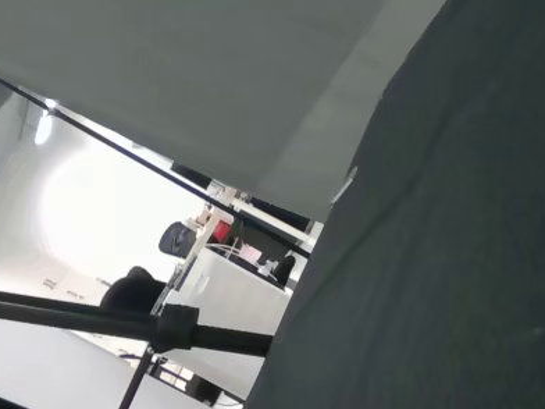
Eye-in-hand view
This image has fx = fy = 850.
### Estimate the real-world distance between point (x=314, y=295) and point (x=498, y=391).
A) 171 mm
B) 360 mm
B)

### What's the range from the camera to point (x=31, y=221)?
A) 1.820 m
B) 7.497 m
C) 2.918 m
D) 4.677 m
B)

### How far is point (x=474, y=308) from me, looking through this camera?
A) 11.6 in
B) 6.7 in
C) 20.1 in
A)

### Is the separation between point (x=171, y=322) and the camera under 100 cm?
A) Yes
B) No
A)

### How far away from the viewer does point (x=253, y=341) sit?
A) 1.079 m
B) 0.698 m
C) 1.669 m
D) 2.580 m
B)

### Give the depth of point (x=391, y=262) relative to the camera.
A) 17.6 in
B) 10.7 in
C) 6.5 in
A)

